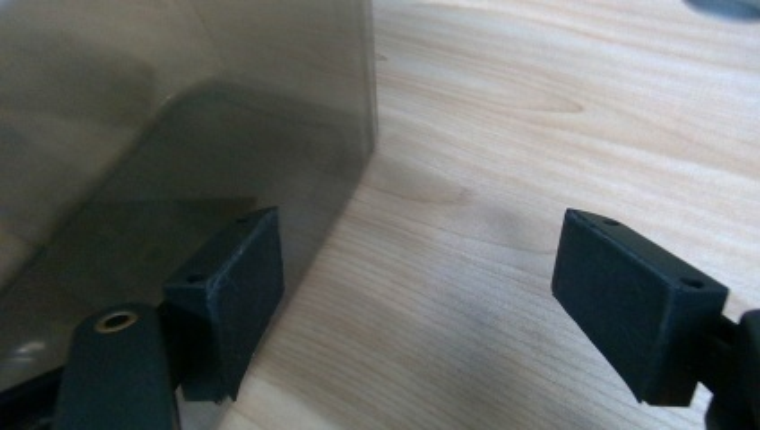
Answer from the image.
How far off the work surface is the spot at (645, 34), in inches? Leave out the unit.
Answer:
0.0
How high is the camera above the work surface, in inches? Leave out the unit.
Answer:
5.2
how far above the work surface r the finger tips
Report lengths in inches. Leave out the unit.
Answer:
1.3
